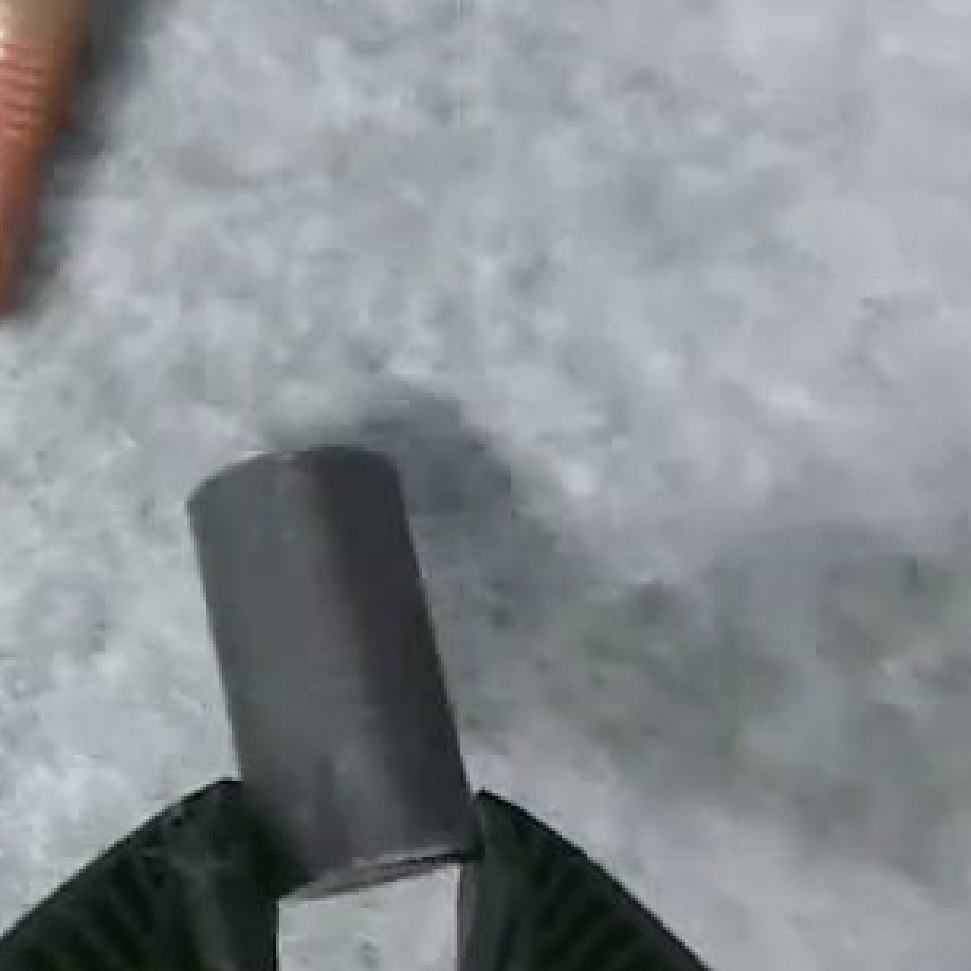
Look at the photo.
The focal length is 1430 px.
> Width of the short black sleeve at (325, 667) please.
1.8 centimetres, roughly.
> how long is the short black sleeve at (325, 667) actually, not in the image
It's 3.5 centimetres long.
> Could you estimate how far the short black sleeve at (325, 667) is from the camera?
The depth is 11.3 centimetres.
